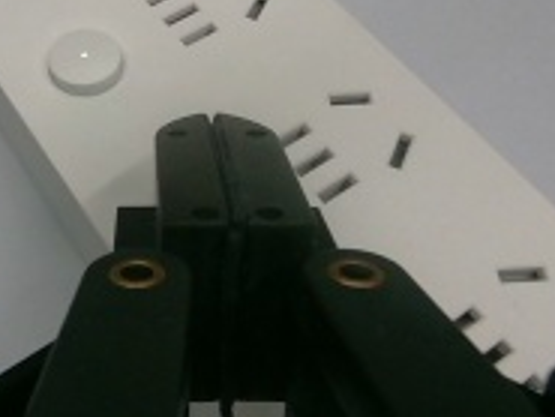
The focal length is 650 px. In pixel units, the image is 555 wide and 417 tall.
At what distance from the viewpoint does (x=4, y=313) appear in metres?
0.130

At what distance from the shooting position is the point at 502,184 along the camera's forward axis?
0.400 feet

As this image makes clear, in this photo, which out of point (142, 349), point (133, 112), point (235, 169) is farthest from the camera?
point (133, 112)

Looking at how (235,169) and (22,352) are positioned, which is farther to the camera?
(22,352)

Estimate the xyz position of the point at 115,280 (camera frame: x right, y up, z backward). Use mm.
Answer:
(-18, -8, -71)

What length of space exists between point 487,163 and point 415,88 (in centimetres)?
1.9

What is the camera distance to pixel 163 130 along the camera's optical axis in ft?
0.358

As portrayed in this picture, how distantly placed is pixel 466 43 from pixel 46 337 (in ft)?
0.418

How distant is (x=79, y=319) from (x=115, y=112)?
63mm

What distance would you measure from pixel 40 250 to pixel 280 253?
7.7cm

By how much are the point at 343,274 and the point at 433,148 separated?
52mm

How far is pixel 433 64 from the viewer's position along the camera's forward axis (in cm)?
17.3

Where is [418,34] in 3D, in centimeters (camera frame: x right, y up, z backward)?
(3.6, 4.5, -17.8)

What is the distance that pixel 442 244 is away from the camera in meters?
0.115

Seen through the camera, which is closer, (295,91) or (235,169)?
(235,169)

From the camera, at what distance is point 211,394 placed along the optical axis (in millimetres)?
86

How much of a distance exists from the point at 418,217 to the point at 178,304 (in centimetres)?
6.0

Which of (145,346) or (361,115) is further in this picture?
(361,115)

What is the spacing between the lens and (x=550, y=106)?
17.1 cm

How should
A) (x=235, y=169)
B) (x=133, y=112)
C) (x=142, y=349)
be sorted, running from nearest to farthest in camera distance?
(x=142, y=349)
(x=235, y=169)
(x=133, y=112)

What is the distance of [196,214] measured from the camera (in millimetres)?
83

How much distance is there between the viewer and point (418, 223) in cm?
11.6

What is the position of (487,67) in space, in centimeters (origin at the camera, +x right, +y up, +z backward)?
(5.2, 3.6, -17.5)
